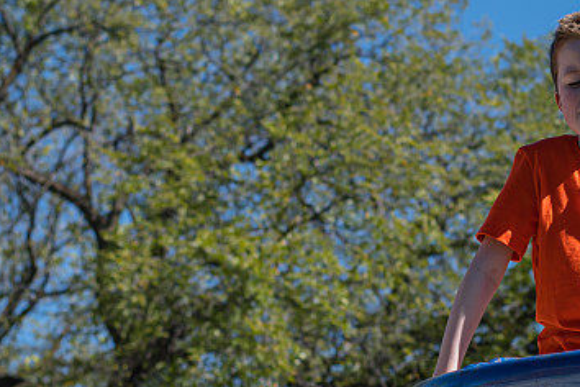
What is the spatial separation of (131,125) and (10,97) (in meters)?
0.96

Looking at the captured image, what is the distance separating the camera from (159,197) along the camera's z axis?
33.6 ft

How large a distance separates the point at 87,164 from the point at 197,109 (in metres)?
0.94

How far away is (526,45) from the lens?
1203cm

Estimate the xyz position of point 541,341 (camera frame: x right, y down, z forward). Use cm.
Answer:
(44, 26, 251)

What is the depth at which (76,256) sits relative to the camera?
11.0m

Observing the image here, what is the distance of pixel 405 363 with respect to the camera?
10.3 metres

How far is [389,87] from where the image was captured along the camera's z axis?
1119 cm

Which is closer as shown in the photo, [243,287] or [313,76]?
[243,287]

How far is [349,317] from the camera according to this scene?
33.3ft

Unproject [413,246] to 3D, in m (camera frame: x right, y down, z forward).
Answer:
(0.87, 0.37, 10.24)

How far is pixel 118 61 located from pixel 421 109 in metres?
2.40

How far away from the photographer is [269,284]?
9.49m

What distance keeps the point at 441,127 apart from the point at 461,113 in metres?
0.20

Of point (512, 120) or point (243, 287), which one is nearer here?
point (243, 287)

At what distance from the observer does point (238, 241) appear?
9.55 metres

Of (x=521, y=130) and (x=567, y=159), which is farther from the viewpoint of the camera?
(x=521, y=130)

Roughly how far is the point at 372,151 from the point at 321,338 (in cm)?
137

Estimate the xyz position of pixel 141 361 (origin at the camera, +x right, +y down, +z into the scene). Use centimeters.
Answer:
(-101, 115, 1013)

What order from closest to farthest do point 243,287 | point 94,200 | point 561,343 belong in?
point 561,343
point 243,287
point 94,200

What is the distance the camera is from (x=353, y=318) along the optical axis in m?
10.2

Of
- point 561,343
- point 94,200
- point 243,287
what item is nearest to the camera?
point 561,343

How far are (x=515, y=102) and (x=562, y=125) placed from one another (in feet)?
1.99
